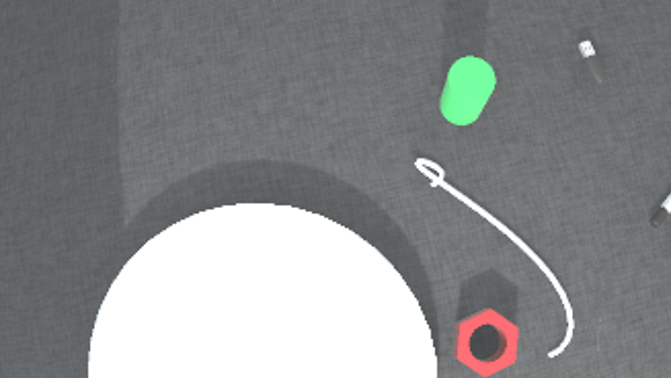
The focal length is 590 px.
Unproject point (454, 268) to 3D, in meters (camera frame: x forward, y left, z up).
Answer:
(0.385, -0.080, -0.053)

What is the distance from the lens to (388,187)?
398 millimetres

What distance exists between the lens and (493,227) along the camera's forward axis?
38.8cm

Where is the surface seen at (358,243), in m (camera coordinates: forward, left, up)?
(0.369, -0.014, -0.034)

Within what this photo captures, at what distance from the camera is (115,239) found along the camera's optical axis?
0.403 m

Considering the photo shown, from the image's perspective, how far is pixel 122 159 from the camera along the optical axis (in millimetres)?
414

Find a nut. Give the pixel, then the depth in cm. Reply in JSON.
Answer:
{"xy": [501, 352], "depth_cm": 35.9}

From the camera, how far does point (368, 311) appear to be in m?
0.372

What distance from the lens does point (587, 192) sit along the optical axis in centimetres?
38.8

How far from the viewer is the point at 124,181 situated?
1.348 feet

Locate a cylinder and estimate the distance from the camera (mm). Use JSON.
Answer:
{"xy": [466, 91], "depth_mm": 353}

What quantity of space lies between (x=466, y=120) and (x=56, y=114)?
1.025ft

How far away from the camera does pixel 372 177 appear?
400 millimetres
